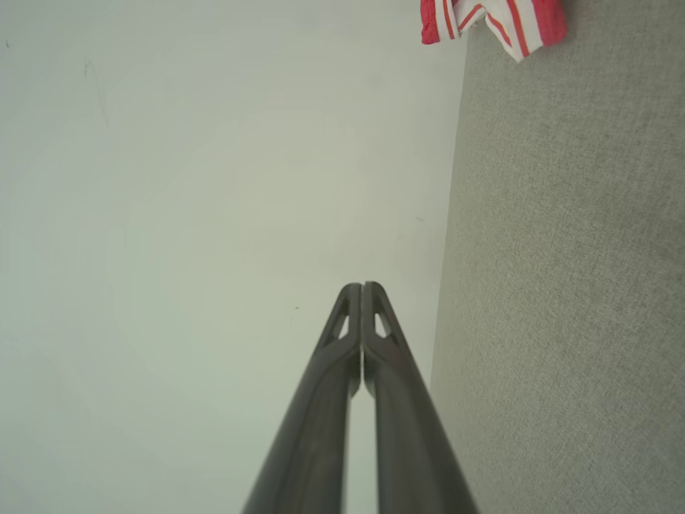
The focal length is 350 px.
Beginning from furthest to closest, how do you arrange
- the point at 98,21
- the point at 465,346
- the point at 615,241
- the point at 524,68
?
the point at 98,21 > the point at 465,346 > the point at 524,68 > the point at 615,241

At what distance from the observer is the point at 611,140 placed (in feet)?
0.524

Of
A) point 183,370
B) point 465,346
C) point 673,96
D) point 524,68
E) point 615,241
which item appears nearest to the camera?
point 673,96

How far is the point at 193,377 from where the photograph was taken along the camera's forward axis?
0.654m

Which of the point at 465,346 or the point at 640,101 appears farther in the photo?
the point at 465,346

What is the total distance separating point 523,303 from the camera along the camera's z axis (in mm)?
237

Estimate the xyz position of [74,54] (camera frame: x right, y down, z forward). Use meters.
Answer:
(-0.363, -0.274, 0.510)

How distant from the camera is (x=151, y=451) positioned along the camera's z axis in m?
0.696

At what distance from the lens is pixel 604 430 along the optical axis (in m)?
0.158

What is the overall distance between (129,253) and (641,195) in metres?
0.649

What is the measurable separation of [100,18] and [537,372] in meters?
0.660

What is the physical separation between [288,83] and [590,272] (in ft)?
1.687

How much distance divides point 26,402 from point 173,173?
0.533 meters

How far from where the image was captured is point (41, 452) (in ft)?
2.264

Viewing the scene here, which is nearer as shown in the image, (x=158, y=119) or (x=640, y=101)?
(x=640, y=101)

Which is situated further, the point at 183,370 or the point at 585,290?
the point at 183,370

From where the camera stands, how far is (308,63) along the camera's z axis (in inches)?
21.69

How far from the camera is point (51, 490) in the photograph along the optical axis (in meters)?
0.716

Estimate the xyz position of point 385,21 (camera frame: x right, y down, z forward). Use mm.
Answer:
(64, -346, 531)

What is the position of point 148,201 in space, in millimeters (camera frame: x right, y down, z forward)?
(-296, -84, 566)

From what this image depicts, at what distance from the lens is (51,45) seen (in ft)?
1.657

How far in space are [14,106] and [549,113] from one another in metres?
0.679

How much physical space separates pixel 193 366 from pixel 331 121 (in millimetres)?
493
